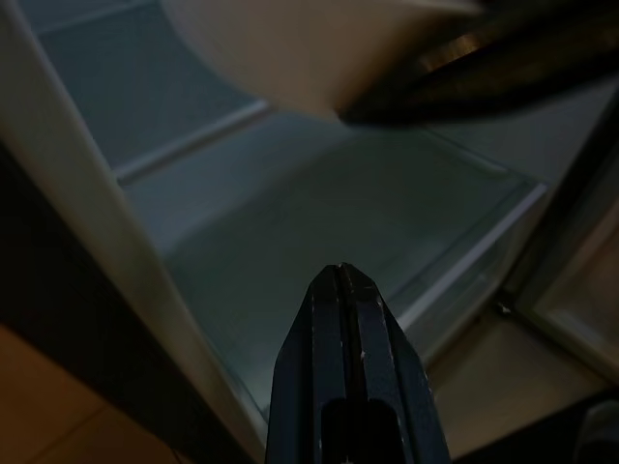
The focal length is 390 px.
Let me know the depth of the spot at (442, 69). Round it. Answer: 8 cm.
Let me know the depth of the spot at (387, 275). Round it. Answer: 43 cm.
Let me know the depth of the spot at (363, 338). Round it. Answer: 7 cm.
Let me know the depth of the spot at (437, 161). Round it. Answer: 55 cm.
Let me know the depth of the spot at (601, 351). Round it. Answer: 57 cm.
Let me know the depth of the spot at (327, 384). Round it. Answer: 7 cm.
